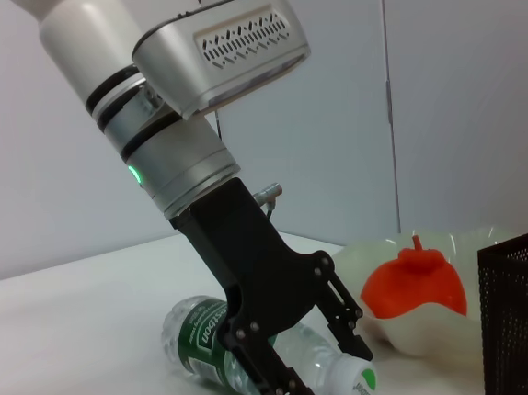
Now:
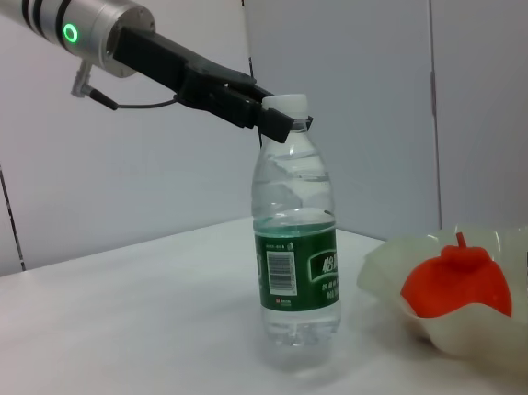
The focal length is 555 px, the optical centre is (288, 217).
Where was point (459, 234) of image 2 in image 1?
[415, 237]
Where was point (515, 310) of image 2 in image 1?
[469, 309]
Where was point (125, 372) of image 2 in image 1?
[83, 383]
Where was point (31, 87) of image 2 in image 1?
out of view
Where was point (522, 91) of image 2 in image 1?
[473, 99]
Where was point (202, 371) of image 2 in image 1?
[163, 380]
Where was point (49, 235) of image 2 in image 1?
[2, 247]
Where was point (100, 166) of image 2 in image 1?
[56, 175]
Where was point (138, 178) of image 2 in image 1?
[95, 187]
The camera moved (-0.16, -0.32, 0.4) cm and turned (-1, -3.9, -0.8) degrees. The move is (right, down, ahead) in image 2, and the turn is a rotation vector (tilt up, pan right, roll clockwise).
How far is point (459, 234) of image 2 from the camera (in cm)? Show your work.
Match in image 1: (415, 237)
Lens distortion: small
With the camera's turn undone = (415, 237) rotated by (1, 3.9, 0.8) degrees = (455, 230)
Parallax in x = 455 - 459 = -4 px, too small to triangulate
Estimated depth ≈ 44.6 cm
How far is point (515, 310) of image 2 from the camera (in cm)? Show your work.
Match in image 1: (469, 309)
Lens distortion: small
With the camera's turn undone = (469, 309) rotated by (1, 3.9, 0.8) degrees = (510, 304)
Parallax in y = 304 - 310 = -6 px, too small to triangulate
Estimated depth ≈ 47.9 cm
